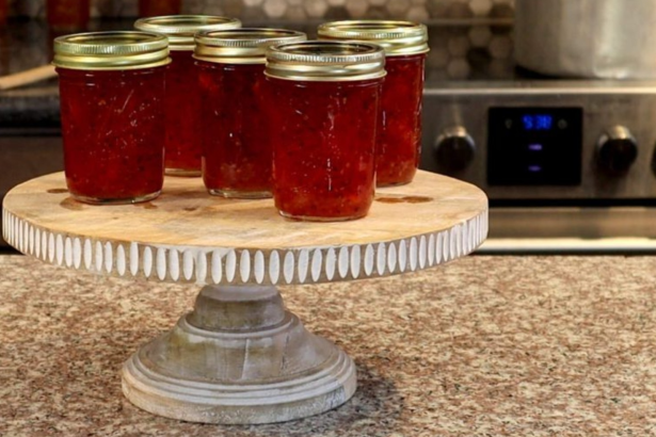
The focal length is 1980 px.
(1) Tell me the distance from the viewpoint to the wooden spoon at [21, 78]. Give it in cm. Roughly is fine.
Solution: 213 cm
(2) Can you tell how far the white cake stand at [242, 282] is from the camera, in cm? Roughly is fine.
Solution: 110 cm
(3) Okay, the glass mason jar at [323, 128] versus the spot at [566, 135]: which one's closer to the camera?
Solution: The glass mason jar at [323, 128]
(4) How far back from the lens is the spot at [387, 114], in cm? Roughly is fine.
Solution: 128 cm
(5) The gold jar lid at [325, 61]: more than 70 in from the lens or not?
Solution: No
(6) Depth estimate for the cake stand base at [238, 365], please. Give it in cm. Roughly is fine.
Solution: 118 cm
